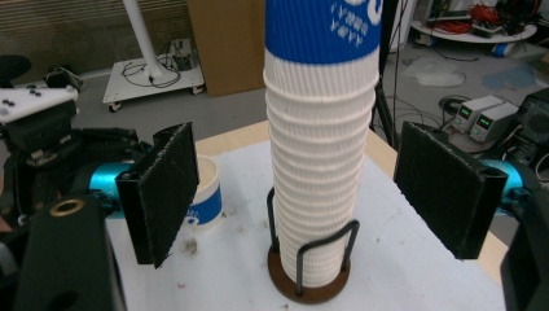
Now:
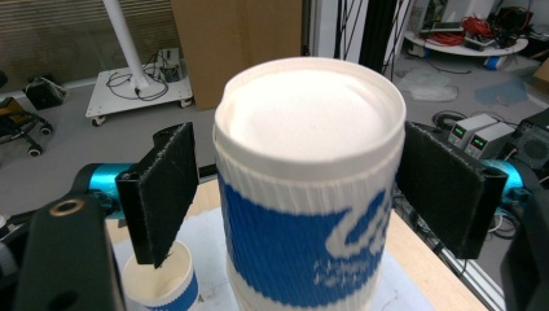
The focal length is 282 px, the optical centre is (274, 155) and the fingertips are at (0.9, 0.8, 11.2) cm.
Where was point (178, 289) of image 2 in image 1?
[207, 190]
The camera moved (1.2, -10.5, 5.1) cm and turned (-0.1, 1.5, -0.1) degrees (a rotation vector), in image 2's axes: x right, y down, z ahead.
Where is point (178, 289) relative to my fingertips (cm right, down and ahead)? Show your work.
Same point in image 1: (207, 190)
Lens distortion: small
Corrected for the turn = (207, 190) rotated by (0.1, -1.5, 0.1) degrees = (199, 190)
Disparity in y = 190 - 289 = -99 px
Pixels from centre = 190 - 155 = 35 px
Depth = (focal length * move down - pixels from centre * move ahead) / disparity = (282 * (-10.5) - 35 * 5.1) / (-99) = (-2961 - 178.5) / (-99) = -3139.5 / (-99) = 31.7 cm
Right of the camera: about -10.9 cm
Down from the camera: about 15.2 cm
From the fingertips = (right, down, depth) - fingertips = (-10.9, 15.2, 31.7) - (0.9, 0.8, 11.2) = (-11.8, 14.4, 20.5) cm
If I closed now, would that point be between the fingertips? no
